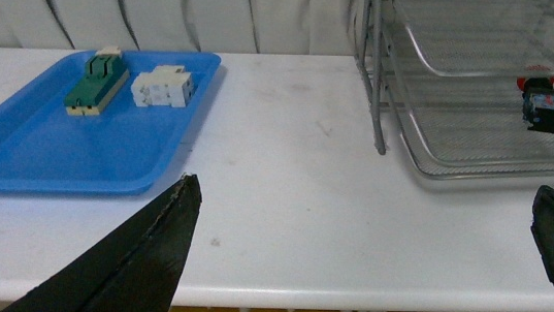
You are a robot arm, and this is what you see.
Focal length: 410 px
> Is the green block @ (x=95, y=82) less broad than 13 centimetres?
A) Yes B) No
A
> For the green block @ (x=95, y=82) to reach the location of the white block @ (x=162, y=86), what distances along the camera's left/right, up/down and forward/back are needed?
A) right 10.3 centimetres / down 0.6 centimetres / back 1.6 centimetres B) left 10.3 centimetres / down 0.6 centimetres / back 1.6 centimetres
A
